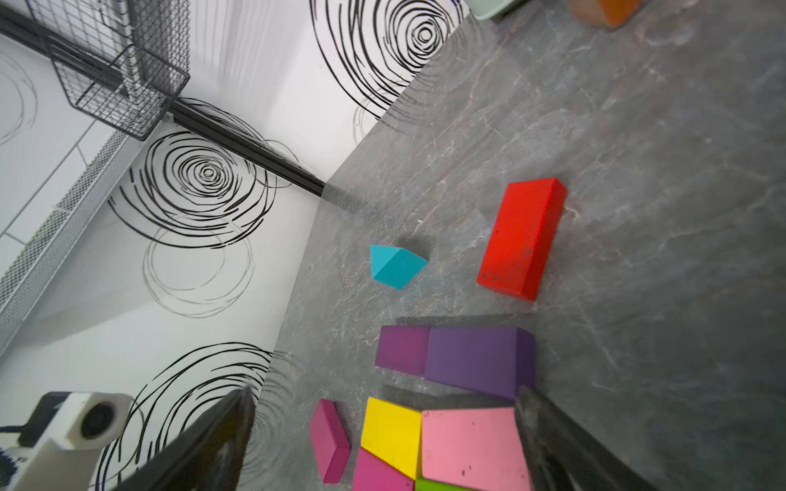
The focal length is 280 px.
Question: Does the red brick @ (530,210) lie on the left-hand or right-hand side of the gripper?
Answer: Right, no doubt.

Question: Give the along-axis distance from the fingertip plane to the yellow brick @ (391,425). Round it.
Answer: I'd say 0.05 m.

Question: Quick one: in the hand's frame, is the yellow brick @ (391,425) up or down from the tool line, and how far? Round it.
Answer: Move 0.09 m down.

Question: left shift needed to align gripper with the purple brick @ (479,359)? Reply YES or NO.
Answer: NO

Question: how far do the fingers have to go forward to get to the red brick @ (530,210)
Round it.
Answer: Still 0.08 m.

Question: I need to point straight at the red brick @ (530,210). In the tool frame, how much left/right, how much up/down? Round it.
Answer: Move the gripper 0.08 m right and 0.04 m up.

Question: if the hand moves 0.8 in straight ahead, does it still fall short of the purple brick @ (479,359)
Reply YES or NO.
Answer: YES

